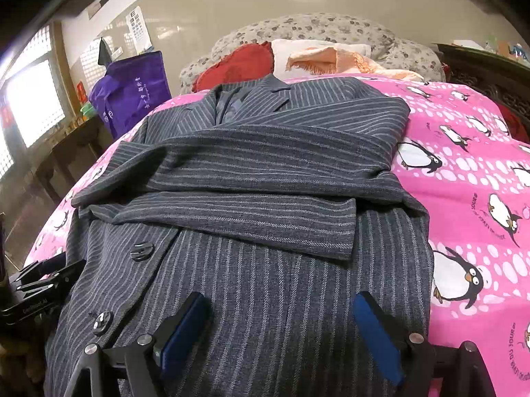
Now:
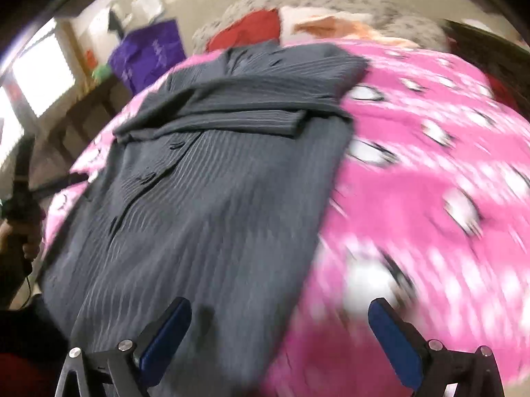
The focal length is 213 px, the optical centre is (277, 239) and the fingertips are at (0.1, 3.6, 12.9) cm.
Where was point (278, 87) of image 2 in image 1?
[298, 150]
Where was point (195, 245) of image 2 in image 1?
out of view
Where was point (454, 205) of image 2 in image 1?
out of view
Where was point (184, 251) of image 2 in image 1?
out of view
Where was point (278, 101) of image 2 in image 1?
[307, 180]
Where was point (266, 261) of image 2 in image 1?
out of view
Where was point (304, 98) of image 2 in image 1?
[347, 173]
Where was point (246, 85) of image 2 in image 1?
[245, 145]
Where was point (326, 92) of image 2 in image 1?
[377, 161]
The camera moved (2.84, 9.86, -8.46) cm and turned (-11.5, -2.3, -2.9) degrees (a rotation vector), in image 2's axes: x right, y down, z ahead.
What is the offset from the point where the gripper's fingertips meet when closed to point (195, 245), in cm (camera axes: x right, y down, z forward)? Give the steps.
Match in image 1: out of view, so can't triangulate
Estimated depth ≈ 14.0 cm
Right of the camera ≈ -5.7 cm
Down from the camera ≈ 0.4 cm
Offset = (right, down, depth) − fingertips = (-5.7, 0.4, 14.0) − (0.1, 3.6, 12.9) = (-5.8, -3.2, 1.1) cm
Is that point where the fingertips would close? no
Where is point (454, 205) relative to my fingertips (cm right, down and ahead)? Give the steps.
Match in image 1: out of view, so can't triangulate
Estimated depth ≈ 14.3 cm
Right of the camera ≈ 16.3 cm
Down from the camera ≈ -3.2 cm
Offset = (right, down, depth) − fingertips = (16.3, -3.2, 14.3) − (0.1, 3.6, 12.9) = (16.2, -6.8, 1.4) cm
Is that point where the fingertips would close? no
